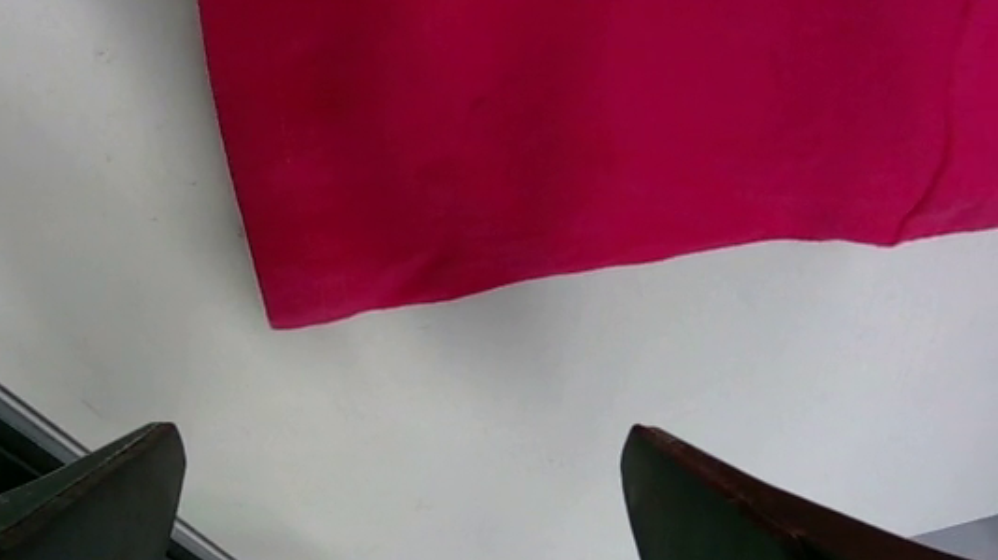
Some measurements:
| lateral move to align with the red cloth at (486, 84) (centimeters; positive means right) | 1.8 |
| forward TCP travel left to the red cloth (centimeters) | 6.0 |
